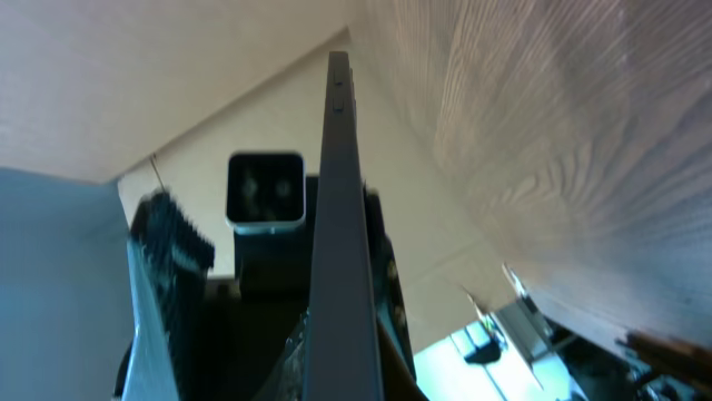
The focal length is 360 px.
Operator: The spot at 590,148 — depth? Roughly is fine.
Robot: 11 in or so.
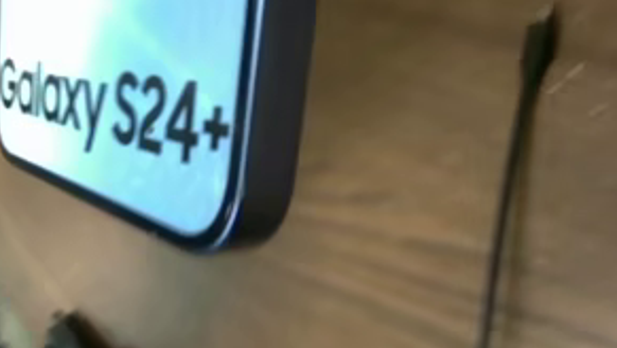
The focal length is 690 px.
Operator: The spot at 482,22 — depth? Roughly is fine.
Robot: 14 in or so.
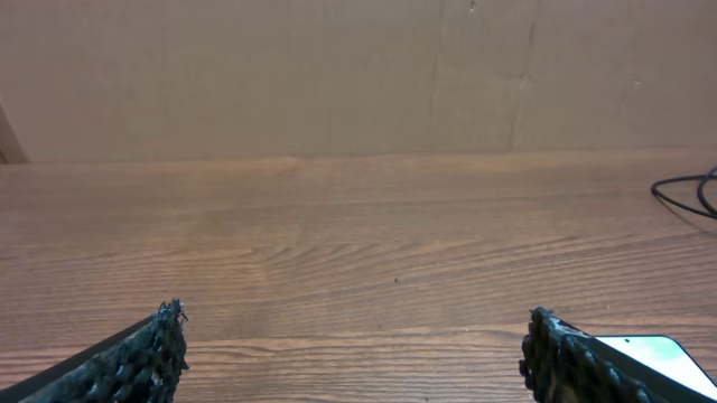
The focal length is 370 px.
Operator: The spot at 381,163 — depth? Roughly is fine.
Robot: 23 in or so.
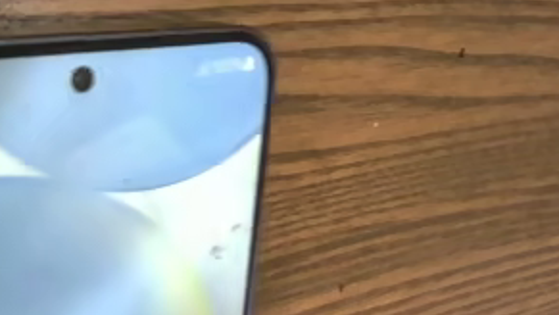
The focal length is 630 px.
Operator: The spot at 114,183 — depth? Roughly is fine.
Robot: 4 in or so.
